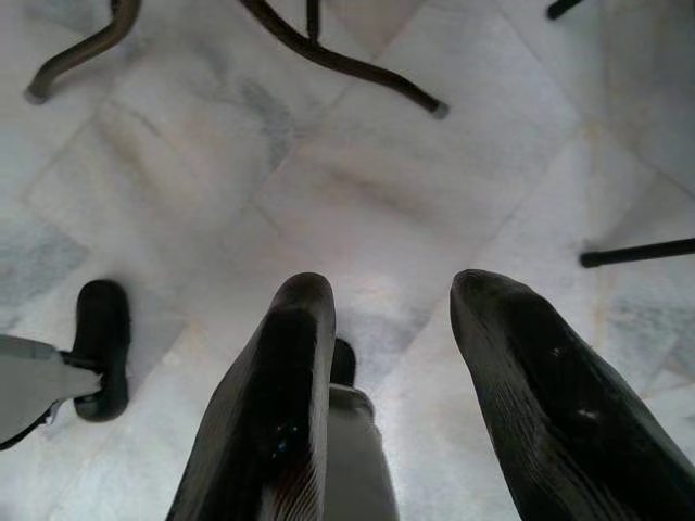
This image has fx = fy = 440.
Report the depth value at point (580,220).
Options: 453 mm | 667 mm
667 mm
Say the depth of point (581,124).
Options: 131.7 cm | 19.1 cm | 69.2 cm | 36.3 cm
69.2 cm
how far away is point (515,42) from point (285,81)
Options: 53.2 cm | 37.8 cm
37.8 cm
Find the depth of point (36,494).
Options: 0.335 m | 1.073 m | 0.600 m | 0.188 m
0.600 m
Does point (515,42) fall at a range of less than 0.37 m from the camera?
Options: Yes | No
No
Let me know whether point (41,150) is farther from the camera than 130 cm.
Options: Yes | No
No
